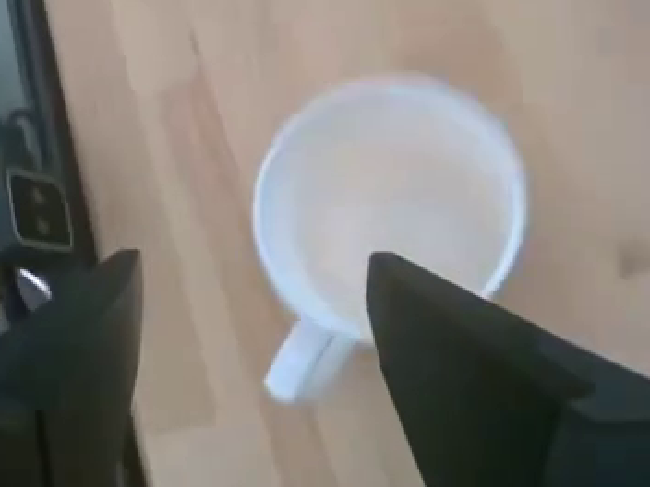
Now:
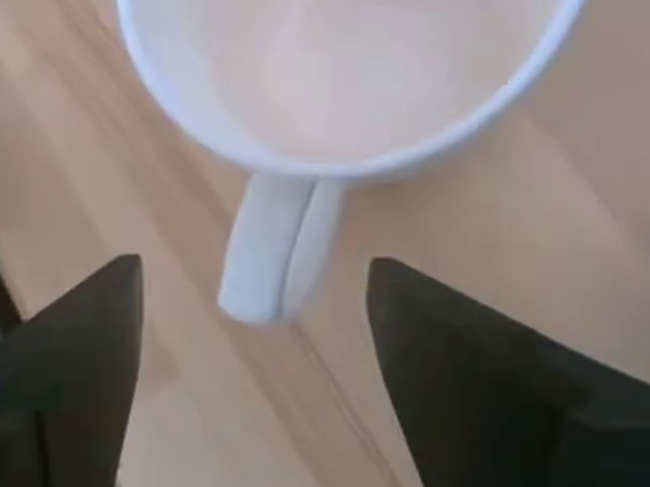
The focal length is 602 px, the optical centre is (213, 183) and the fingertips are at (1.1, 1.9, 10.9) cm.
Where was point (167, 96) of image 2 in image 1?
[265, 258]
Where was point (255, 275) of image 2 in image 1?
[289, 374]
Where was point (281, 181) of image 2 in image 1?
[315, 328]
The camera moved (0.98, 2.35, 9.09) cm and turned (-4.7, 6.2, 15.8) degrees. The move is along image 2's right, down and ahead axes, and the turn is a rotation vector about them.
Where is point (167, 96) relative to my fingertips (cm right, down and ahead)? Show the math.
Same point in image 1: (265, 258)
Lens distortion: small
With the camera's turn undone = (265, 258) rotated by (4.7, -6.2, -15.8) degrees = (212, 201)
Shift in y = 201 − 96 = 105 px
Pixels from centre = 201 − 183 = 18 px
Depth = (focal length × move down − pixels from centre × move ahead) ÷ shift = (602 × 2.35 − 18 × 9.09) ÷ 105 = (1414.7 − 163.62) ÷ 105 = 1251.08 ÷ 105 = 11.9 cm
Right of the camera = (x − centre x) × depth ÷ focal length = (167 − 213) × 11.9 ÷ 602 = -0.9 cm
Down from the camera = (y − centre y) × depth ÷ focal length = (96 − 183) × 11.9 ÷ 602 = -1.7 cm
From the fingertips = (right, down, depth) − fingertips = (-0.9, -1.7, 11.9) − (1.1, 1.9, 10.9) = (-2.0, -3.6, 1.0) cm
Between the fingers? no
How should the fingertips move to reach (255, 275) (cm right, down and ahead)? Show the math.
Same point in image 1: (289, 374)
Lens distortion: small
With the camera's turn undone = (289, 374) rotated by (4.7, -6.2, -15.8) degrees = (264, 302)
Shift in y = 302 − 275 = 27 px
Pixels from centre = 302 − 183 = 119 px
Depth = (focal length × move down − pixels from centre × move ahead) ÷ shift = (602 × 2.35 − 119 × 9.09) ÷ 27 = (1414.7 − 1081.71) ÷ 27 = 332.99 ÷ 27 = 12.3 cm
Right of the camera = (x − centre x) × depth ÷ focal length = (255 − 213) × 12.3 ÷ 602 = 0.9 cm
Down from the camera = (y − centre y) × depth ÷ focal length = (275 − 183) × 12.3 ÷ 602 = 1.9 cm
From the fingertips = (right, down, depth) − fingertips = (0.9, 1.9, 12.3) − (1.1, 1.9, 10.9) = (-0.2, 0.0, 1.4) cm
Between the fingers? maybe
